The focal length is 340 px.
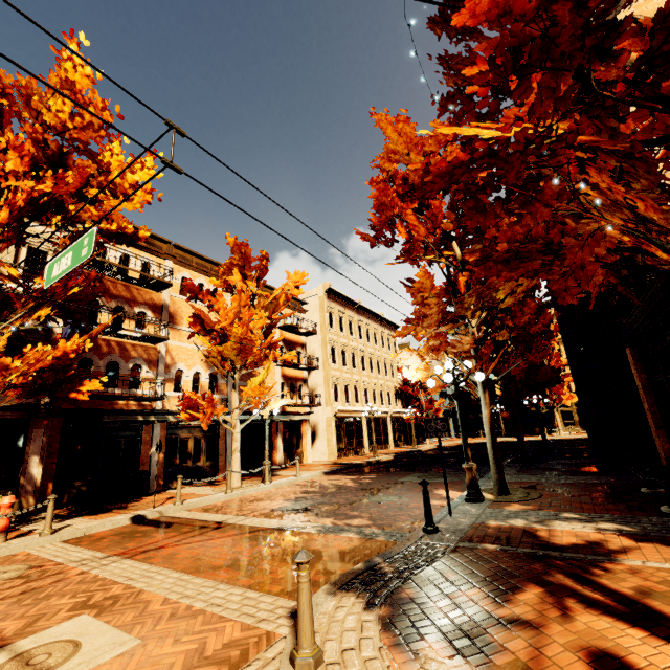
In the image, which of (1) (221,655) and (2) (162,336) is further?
(2) (162,336)

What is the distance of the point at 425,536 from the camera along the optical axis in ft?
19.1

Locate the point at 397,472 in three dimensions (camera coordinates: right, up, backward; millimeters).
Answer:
(2904, -6418, -15617)

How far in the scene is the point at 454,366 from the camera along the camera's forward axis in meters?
9.01

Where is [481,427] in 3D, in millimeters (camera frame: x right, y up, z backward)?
(22492, -14269, -51594)

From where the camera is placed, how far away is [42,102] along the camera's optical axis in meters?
7.28

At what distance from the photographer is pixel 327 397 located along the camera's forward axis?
25234 mm

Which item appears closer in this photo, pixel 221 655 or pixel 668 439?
pixel 221 655

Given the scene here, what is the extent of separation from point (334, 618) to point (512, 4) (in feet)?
16.8

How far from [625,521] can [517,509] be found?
6.21 feet

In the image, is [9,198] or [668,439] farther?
[668,439]

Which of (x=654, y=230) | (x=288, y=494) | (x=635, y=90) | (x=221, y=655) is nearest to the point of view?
(x=635, y=90)

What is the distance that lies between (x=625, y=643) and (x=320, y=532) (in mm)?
5255

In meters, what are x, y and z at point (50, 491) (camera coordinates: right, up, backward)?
(-9.80, -5.40, -11.55)

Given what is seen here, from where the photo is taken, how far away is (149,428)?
1473 cm

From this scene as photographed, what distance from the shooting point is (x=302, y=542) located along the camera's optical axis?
6.42 meters

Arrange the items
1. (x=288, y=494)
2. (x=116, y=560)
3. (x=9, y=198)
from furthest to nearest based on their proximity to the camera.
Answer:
(x=288, y=494) → (x=9, y=198) → (x=116, y=560)

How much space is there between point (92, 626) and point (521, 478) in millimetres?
11212

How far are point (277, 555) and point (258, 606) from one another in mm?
1800

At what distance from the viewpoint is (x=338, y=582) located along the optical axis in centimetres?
448

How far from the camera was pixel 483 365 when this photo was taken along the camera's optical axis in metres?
8.60

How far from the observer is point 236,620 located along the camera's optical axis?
12.6 ft

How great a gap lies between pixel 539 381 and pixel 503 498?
8.19 metres
